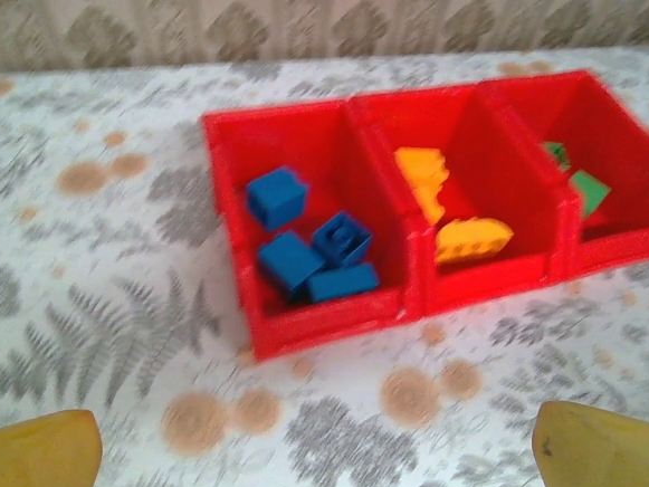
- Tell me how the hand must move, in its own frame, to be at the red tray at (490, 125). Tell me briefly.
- Move 150 millimeters right, 22 millimeters up and 308 millimeters forward.
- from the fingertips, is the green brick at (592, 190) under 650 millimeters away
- yep
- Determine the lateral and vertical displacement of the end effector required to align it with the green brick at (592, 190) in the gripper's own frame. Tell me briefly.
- Shift 249 millimeters right and 32 millimeters down.
